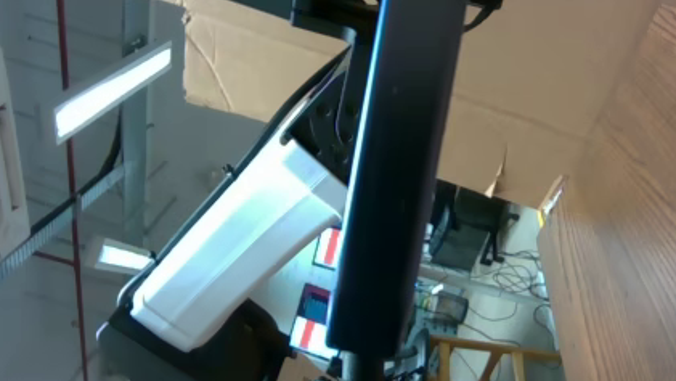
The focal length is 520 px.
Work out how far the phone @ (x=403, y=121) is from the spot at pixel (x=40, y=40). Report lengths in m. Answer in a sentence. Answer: As the crow flies, the phone @ (x=403, y=121) to the spot at pixel (x=40, y=40) is 4.243 meters.
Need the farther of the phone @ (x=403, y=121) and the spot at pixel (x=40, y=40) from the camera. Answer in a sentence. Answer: Of the phone @ (x=403, y=121) and the spot at pixel (x=40, y=40), the one sitting further away is the spot at pixel (x=40, y=40).
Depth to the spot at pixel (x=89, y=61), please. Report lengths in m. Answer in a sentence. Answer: The spot at pixel (x=89, y=61) has a depth from the camera of 4.049 meters.
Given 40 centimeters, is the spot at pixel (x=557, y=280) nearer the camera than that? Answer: No.
